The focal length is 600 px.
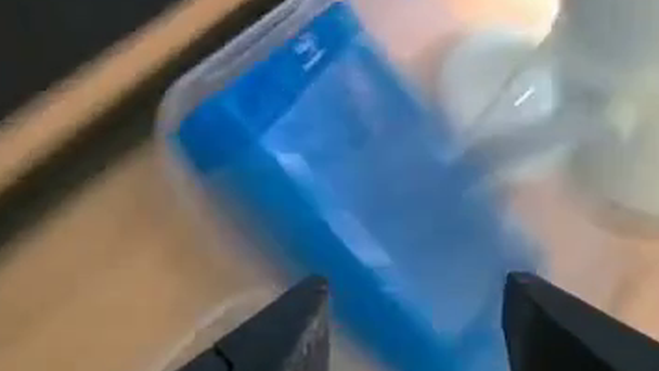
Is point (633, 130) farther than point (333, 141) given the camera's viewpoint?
Yes

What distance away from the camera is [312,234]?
0.201 meters

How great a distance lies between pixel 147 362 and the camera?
9.91 inches

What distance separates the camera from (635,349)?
71 millimetres

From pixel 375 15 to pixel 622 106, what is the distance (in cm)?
15.5

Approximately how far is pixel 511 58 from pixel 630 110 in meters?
0.125

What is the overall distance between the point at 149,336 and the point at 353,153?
118 millimetres

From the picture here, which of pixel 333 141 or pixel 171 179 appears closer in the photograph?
pixel 333 141

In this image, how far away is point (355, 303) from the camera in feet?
0.692

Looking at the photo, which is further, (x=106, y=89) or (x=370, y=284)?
(x=106, y=89)

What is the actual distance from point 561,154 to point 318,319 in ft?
0.831

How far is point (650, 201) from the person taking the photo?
29.5 centimetres

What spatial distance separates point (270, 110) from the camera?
0.656 ft

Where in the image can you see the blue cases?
(362, 206)

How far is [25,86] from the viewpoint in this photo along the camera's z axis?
0.255 metres

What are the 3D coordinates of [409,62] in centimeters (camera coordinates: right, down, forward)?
(4.9, -7.5, 36.6)

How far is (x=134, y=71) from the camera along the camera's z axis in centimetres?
27.3

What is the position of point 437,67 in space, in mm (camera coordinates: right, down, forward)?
(68, -74, 375)
